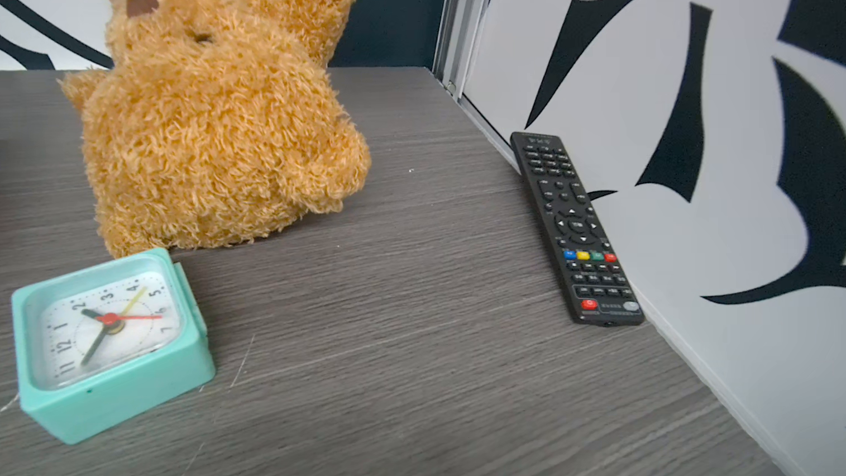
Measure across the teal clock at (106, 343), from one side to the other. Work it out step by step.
Real size ~ 6.6 cm
Opposite edges: (85, 269), (128, 417)
Size in pixels = sqrt((128 - 85)**2 + (417 - 269)**2) = 154 px
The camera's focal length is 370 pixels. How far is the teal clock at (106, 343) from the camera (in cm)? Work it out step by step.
Depth = focal length * real size / size in pixels = 370 * 6.6 / 154 = 15.9 cm
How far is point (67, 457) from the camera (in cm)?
14.9
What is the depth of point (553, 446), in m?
0.178
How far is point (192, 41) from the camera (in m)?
0.175
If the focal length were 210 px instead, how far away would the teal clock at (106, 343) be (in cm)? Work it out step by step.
Depth = focal length * real size / size in pixels = 210 * 6.6 / 154 = 9.0 cm
